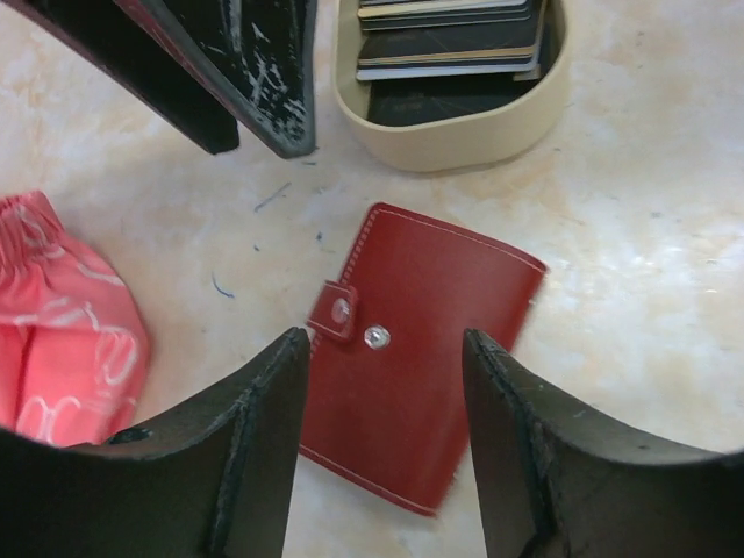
Relative to the gripper, how far over to the left or right is the beige tray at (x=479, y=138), in metres? Reply in plain English. Just about 0.039m to the right.
How far is it, along the gripper's heading, from the fingertips to the card holder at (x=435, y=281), in metres? Reply in plain English. 0.047m along the approach axis.
In which direction and by how much should the end effector translate sideways to align with the card holder, in metres? Reply in plain English. Around 0.020m to the right.
